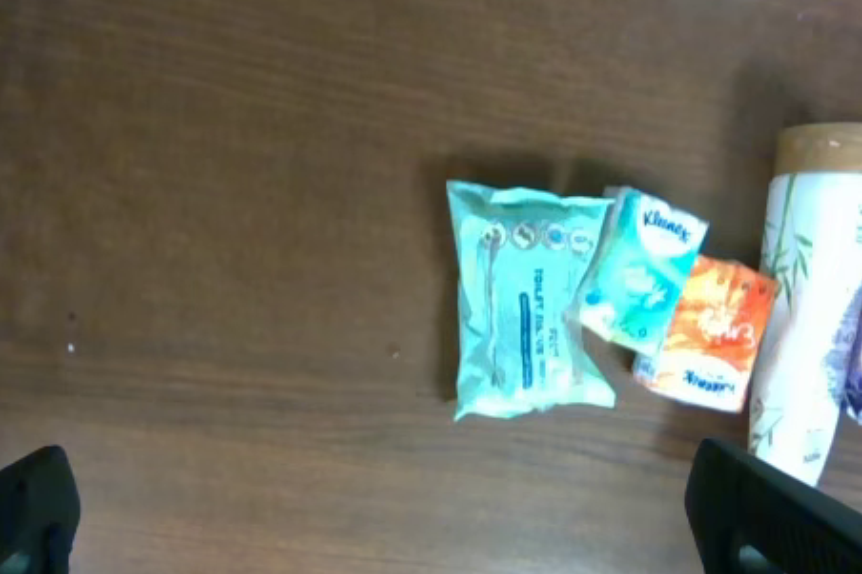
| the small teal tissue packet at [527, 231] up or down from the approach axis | down |
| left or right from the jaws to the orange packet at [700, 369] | right |
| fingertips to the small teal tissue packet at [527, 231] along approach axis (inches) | 8 |
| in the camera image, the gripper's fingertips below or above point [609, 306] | below |
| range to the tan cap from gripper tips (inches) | 13 |
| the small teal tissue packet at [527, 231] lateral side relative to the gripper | right |
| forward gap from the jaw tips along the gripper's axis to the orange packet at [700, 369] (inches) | 8 |
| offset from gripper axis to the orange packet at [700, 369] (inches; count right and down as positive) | (7, 5) |
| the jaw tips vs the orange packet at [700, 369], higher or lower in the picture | lower |
